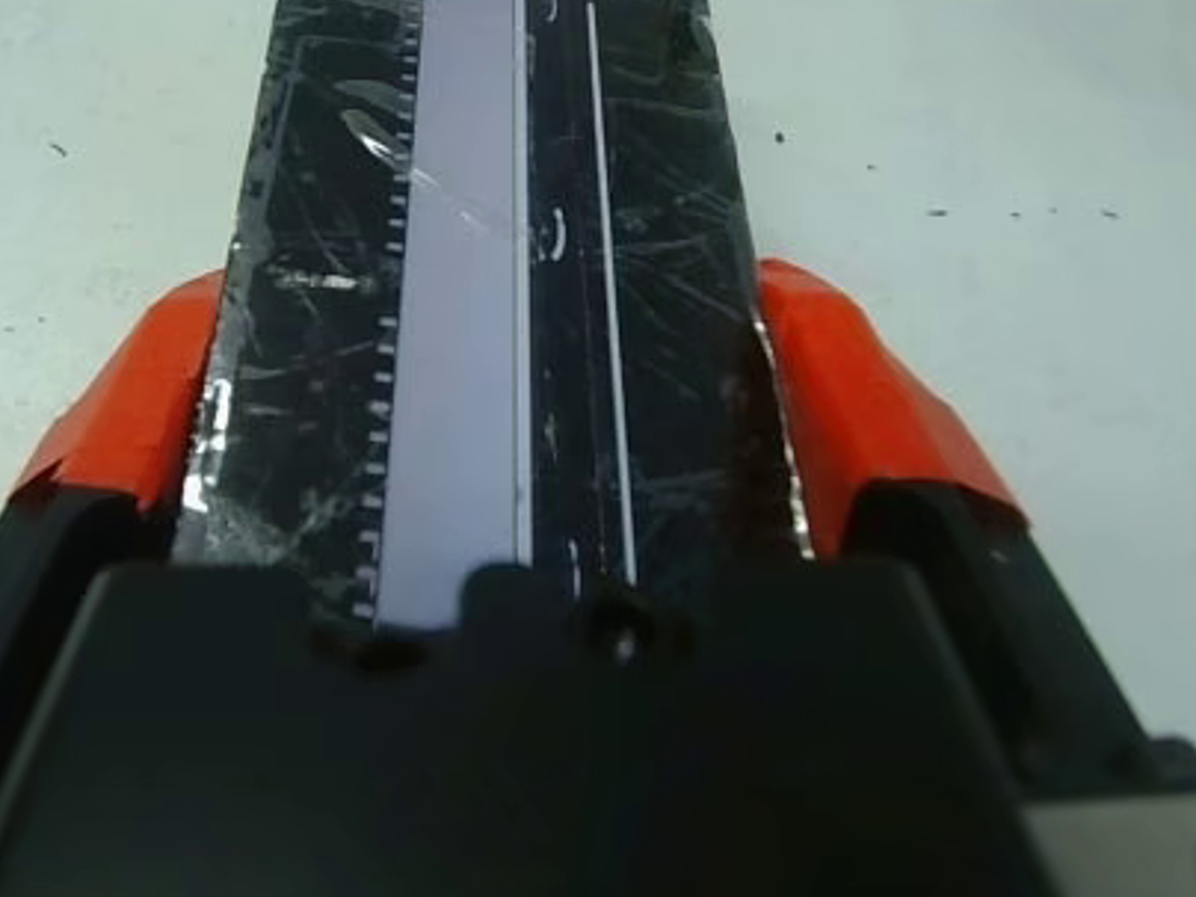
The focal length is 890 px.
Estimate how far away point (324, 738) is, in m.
0.050
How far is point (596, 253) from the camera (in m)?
0.113
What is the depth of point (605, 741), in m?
0.050
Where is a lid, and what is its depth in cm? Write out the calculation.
Position in the image: (486, 259)
Edge pixels: (238, 223), (755, 321)
Size in the image = √((755 - 238)² + (321 - 223)²) = 526 px
Real size ≈ 6.5 cm
Distance from the camera = focal length × real size / size in the image = 890 × 6.5 / 526 = 11.0 cm
